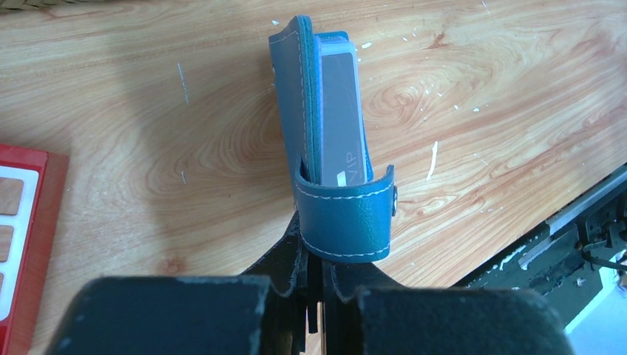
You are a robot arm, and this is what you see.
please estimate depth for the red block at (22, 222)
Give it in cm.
12.9
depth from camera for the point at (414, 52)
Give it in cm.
25.5
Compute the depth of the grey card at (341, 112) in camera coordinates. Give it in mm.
187
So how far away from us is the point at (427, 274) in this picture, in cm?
26.5
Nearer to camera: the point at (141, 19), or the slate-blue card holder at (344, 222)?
slate-blue card holder at (344, 222)
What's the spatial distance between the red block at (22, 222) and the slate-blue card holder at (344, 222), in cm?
13.5
